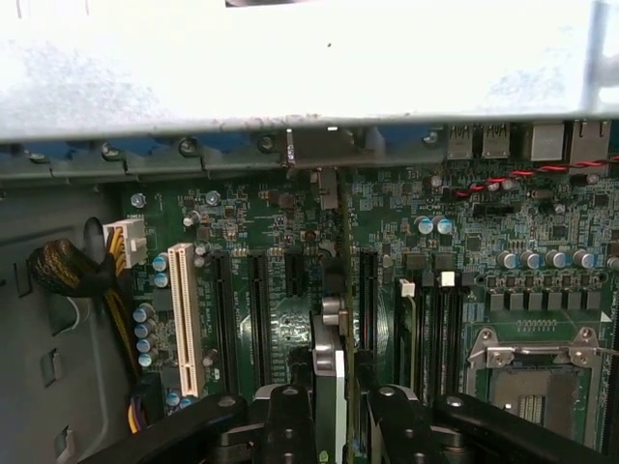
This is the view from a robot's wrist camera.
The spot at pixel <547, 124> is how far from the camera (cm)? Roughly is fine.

Somewhere near 17 cm.

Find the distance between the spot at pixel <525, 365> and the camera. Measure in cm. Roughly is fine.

Roughly 22 cm.

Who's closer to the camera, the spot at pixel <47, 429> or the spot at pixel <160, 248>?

The spot at pixel <47, 429> is in front.

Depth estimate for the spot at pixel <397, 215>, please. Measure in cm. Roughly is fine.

Approximately 21 cm.

